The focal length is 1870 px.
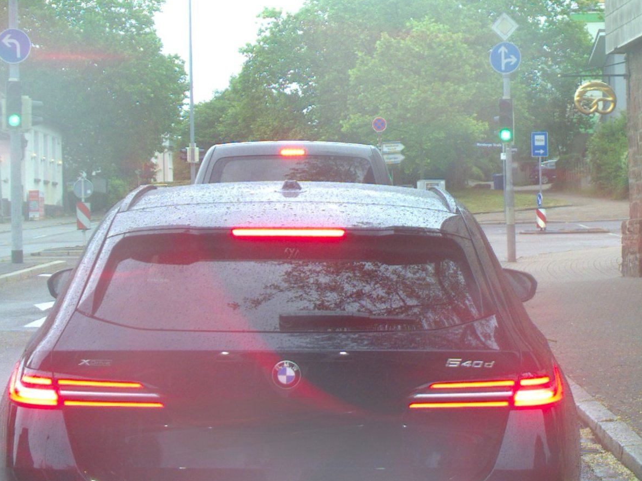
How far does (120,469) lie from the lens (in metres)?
5.35

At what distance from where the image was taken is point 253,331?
5.30 meters

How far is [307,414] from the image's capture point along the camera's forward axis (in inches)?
209

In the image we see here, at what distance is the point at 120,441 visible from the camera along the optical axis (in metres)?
5.37

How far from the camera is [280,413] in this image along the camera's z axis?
530cm

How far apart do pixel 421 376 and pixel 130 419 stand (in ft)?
2.75

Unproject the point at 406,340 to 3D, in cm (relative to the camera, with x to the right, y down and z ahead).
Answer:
(24, 28, 529)

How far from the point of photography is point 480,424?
211 inches

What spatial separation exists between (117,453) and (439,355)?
37.9 inches

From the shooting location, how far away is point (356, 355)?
5.30 m

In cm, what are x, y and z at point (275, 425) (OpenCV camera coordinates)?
(-13, 52, 527)

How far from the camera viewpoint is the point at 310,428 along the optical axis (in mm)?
5316

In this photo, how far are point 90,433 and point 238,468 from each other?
1.42 ft

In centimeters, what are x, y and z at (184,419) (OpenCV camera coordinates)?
(-39, 50, 530)

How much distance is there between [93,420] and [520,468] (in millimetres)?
1230

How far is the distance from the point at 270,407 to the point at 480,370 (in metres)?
0.61

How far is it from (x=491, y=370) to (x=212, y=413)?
80 cm

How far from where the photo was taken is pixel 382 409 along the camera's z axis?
535 centimetres
